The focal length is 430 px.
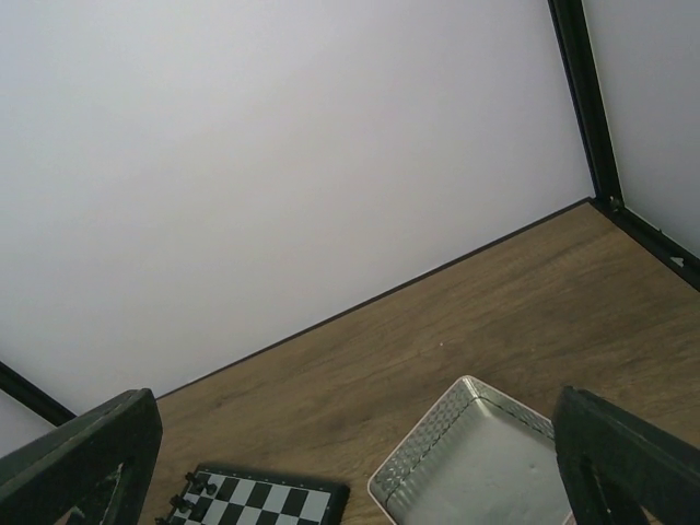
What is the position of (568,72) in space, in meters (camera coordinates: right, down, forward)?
(0.325, -0.280, 0.624)

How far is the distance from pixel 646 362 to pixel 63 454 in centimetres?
53.6

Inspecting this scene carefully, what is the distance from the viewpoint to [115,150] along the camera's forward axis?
26.22 inches

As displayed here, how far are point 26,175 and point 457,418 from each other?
0.748 meters

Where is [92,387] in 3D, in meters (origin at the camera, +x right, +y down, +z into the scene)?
(-0.564, 0.276, 0.932)

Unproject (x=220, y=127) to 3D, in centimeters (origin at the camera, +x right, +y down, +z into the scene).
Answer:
(-19.6, -20.8, 65.5)

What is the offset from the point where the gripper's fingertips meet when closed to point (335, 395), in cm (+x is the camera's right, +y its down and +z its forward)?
(-2.1, 17.0, 55.9)

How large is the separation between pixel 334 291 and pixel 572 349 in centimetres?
43.3

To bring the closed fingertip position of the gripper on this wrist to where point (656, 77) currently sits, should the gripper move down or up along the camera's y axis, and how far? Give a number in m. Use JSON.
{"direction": "up", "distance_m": 0.247}

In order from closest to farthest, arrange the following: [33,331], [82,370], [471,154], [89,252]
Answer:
[471,154]
[89,252]
[33,331]
[82,370]

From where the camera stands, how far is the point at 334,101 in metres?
0.641

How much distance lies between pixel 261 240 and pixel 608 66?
584mm

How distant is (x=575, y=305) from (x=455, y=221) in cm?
26.1

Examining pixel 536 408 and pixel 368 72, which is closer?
pixel 536 408

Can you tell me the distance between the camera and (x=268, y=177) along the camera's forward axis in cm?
69.9

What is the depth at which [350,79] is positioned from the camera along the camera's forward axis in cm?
62.6

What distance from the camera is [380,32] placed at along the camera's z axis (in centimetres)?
59.6

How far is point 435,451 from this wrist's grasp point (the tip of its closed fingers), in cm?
45.3

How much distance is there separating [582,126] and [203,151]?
0.596 m

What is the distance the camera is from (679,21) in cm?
41.6

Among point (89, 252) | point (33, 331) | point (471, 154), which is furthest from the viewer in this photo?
point (33, 331)

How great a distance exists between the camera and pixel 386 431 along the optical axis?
21.83 inches

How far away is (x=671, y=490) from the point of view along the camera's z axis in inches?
2.39

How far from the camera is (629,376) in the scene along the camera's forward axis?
449 millimetres

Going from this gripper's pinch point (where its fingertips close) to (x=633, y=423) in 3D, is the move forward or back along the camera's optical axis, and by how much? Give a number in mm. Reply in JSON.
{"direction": "back", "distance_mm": 20}

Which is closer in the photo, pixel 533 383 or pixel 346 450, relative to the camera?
pixel 533 383

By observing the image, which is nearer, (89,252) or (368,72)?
(368,72)
